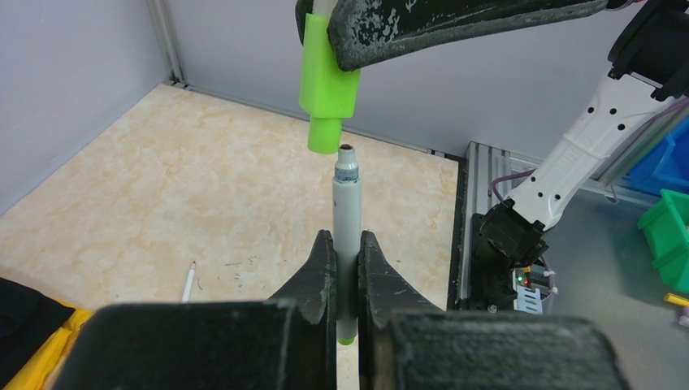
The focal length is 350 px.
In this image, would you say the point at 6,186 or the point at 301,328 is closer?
the point at 301,328

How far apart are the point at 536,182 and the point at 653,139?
16.04 inches

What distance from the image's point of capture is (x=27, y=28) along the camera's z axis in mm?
529

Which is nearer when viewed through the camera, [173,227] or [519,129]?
[173,227]

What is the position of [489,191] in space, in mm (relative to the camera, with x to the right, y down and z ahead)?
(277, -7, 697)

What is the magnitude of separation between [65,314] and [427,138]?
717 millimetres

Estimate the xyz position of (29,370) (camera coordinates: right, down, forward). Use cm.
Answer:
(-36.4, 19.9, 39.6)

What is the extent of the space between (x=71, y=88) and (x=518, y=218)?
30.42 inches

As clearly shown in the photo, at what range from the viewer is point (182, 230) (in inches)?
22.26

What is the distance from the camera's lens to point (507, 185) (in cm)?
71.7

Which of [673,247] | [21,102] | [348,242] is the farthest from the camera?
[673,247]

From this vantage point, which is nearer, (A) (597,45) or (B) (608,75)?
(B) (608,75)

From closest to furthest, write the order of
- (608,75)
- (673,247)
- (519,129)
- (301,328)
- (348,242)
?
(301,328)
(348,242)
(608,75)
(673,247)
(519,129)

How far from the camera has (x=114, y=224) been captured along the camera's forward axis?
558 mm

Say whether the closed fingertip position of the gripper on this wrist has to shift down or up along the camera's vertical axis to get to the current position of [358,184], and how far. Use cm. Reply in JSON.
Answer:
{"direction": "up", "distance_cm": 2.3}

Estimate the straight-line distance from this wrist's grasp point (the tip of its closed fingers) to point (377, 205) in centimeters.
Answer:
50.2

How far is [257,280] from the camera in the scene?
1.727 feet

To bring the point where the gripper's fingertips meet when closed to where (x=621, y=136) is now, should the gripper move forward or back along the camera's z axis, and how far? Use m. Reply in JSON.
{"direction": "forward", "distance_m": 0.232}

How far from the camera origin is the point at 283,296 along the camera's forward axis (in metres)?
0.083

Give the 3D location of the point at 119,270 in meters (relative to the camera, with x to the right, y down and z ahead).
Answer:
(-0.339, 0.111, 0.509)

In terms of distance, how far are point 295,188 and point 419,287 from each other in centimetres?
28.2

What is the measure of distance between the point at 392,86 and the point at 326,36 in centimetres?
69.9

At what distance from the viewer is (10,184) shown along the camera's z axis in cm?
56.2

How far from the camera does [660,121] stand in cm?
64.2

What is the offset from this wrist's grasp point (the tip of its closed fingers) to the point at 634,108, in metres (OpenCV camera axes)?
(0.301, -0.111, 0.218)

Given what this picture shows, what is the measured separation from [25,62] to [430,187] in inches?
27.75

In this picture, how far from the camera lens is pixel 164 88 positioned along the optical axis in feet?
2.627
